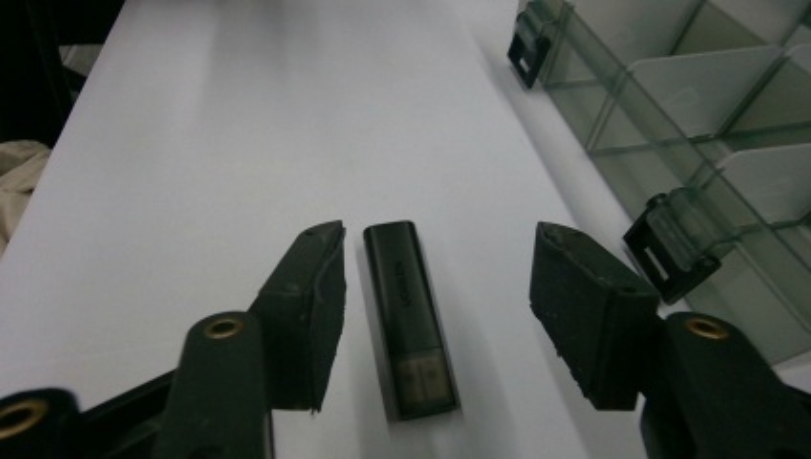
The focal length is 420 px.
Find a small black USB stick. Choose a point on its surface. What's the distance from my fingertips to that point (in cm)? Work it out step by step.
Where the fingertips would meet: at (437, 253), depth ~ 11.2 cm
Small black USB stick: at (410, 316), depth ~ 12.4 cm
Forward = object depth - fingertip depth = 12.4 - 11.2 = 1.2 cm
Right of the fingertips ~ -0.7 cm
Down from the fingertips ~ 2.0 cm
Distance = sqrt(forward**2 + right**2 + down**2) = sqrt(1.2**2 + (-0.7)**2 + 2.0**2) = 2.4 cm
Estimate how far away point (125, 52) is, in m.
0.223
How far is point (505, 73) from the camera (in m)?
0.214
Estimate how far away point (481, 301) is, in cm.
13.7
